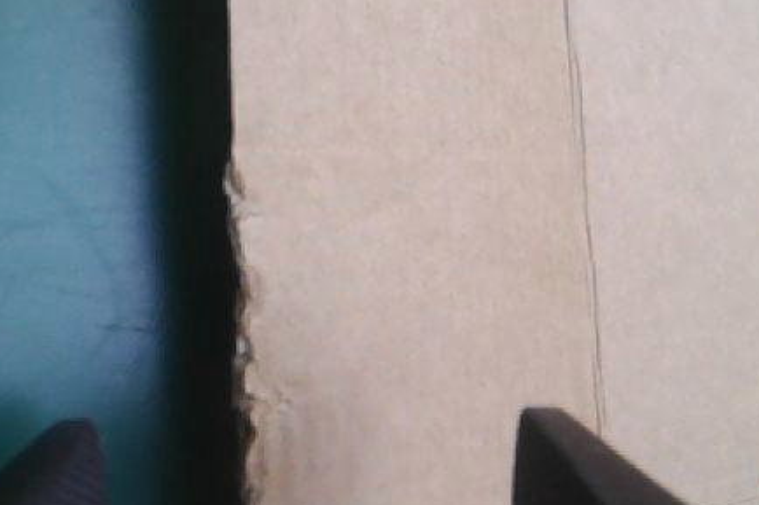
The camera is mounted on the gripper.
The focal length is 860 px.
(1) how far do my fingers have to go to hit the box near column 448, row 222, each way
Answer in cm.
Solution: Right 2.8 cm, then up 1.7 cm, then forward 5.9 cm.
(2) how far do my fingers have to go to hit the cover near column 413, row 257, each way
Answer in cm.
Solution: Right 2.0 cm, then up 1.2 cm, then forward 5.2 cm.
